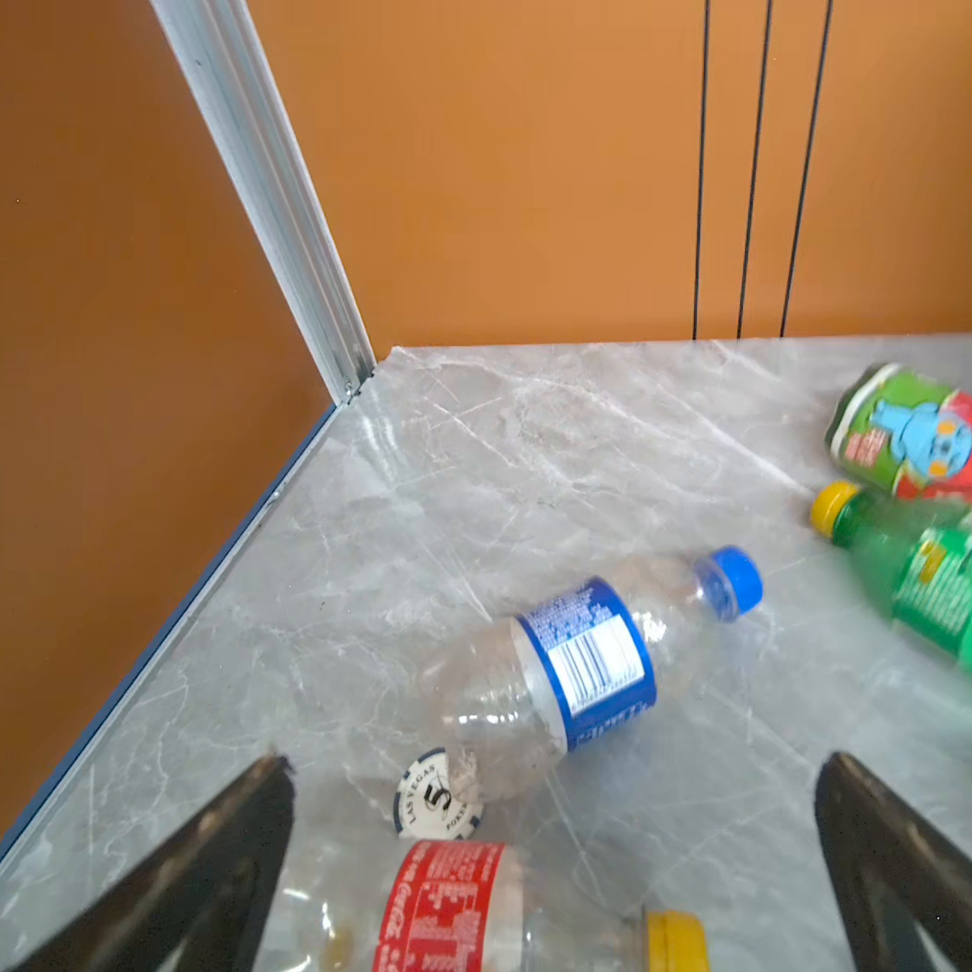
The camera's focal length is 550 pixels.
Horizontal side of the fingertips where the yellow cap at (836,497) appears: right
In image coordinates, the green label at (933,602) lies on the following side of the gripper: right.
